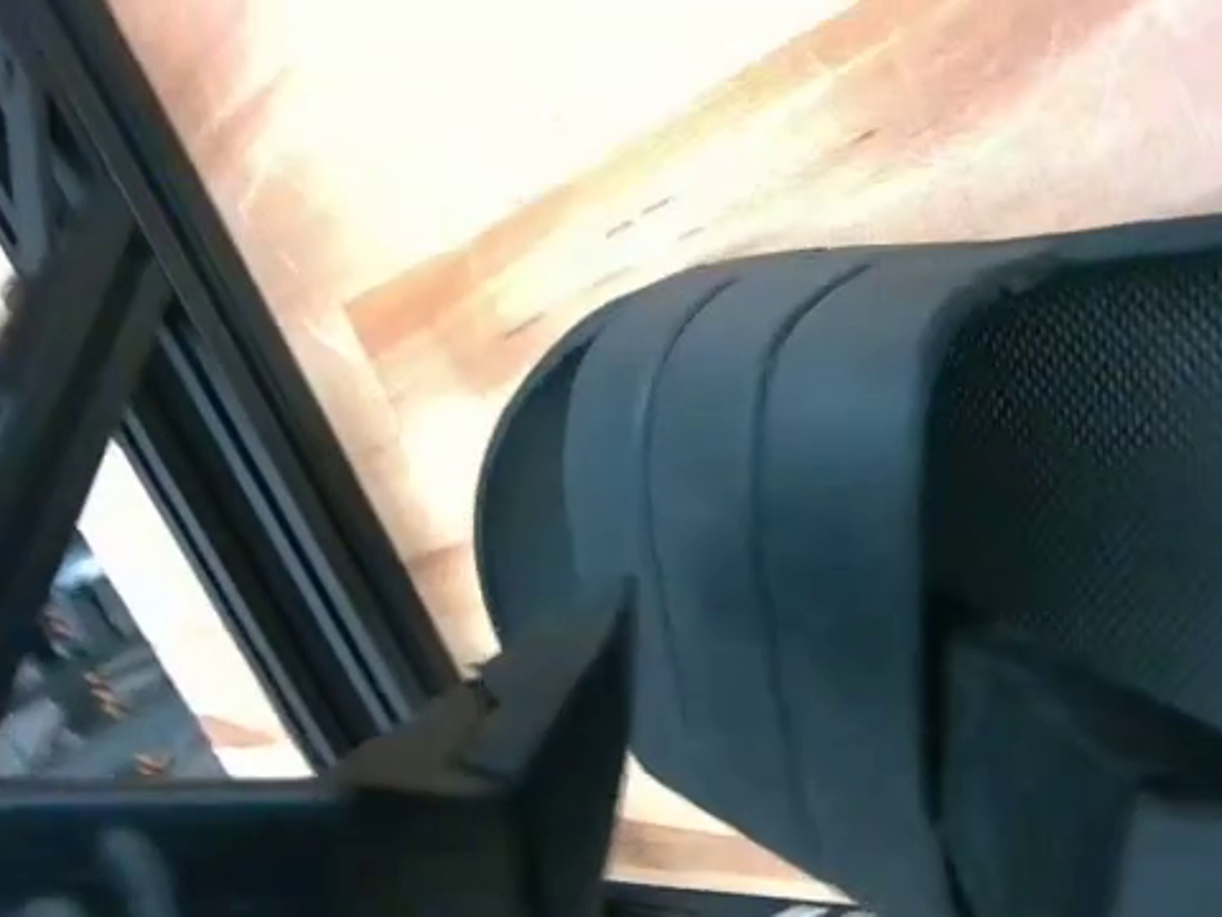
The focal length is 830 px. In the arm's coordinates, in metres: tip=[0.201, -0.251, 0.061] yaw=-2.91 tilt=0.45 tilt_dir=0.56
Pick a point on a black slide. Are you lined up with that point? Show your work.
Black slide: at (892, 485)
Spot straight below the gripper: (768, 610)
Error right in the image ≈ 0.015 m
Error up in the image ≈ 0.023 m
Image right, in the arm's axes = (cos(yaw), sin(yaw)) = (cos(-2.91), sin(-2.91)) = (-0.973, -0.230)
Image up, in the arm's axes = (-sin(yaw), cos(yaw)) = (0.230, -0.973)
Move = error right × image right + error up × image up = 0.015 × (-0.973, -0.230) + 0.023 × (0.230, -0.973) = (-0.009, -0.026) m
Goal = tip + move = (0.201, -0.251) + (-0.009, -0.026) = (0.192, -0.277) m
Distance to move = √((-0.009)² + (-0.026)²) = 0.028 m
Lined up (within 0.02 m)? 0.028 ≥ 0.02, so no
